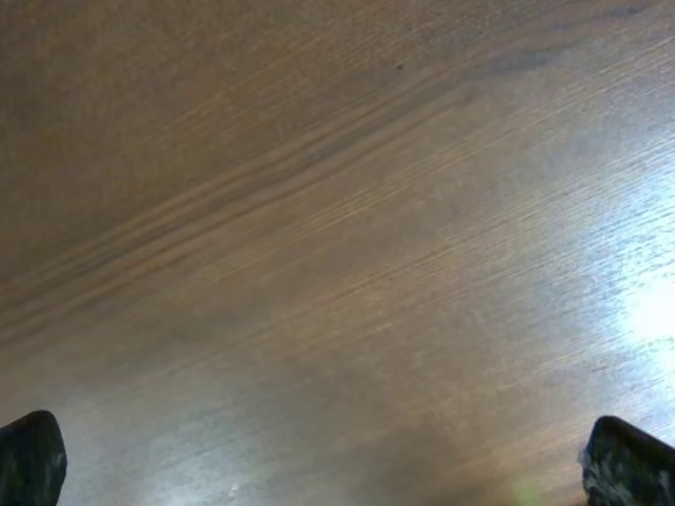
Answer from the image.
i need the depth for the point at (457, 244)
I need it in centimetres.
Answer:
~32.3 cm
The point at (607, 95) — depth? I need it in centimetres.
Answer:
~29.1 cm
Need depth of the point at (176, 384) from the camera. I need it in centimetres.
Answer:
~36.7 cm
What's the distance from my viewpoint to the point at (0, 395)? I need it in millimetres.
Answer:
~377 mm
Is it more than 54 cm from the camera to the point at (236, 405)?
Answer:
nope
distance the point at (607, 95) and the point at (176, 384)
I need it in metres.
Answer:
~0.322 m
